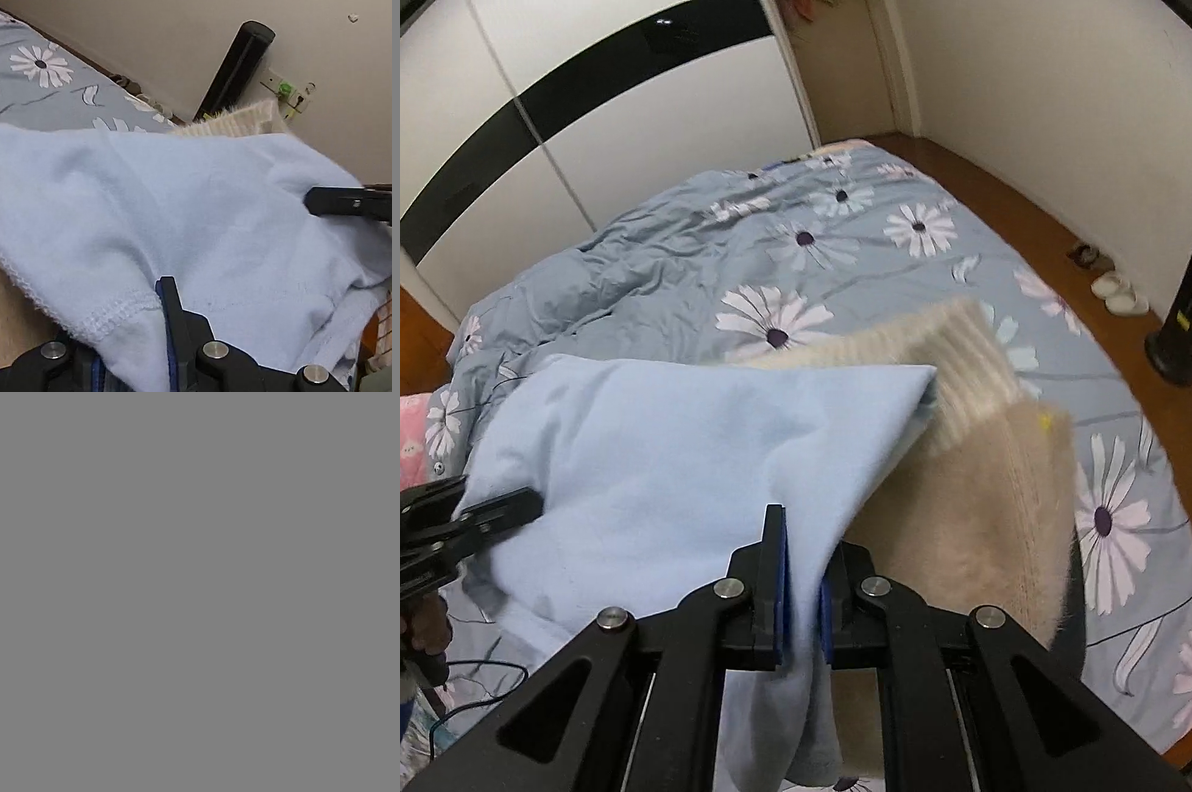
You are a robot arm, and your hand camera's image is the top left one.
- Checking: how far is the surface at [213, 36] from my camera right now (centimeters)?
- about 168.7 cm
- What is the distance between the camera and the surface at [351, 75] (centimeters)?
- about 146.2 cm
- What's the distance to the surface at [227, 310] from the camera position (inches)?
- about 5.5 in
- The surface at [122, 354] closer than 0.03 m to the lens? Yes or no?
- no
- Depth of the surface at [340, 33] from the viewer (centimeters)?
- about 137.6 cm
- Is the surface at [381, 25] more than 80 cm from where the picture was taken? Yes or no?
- yes
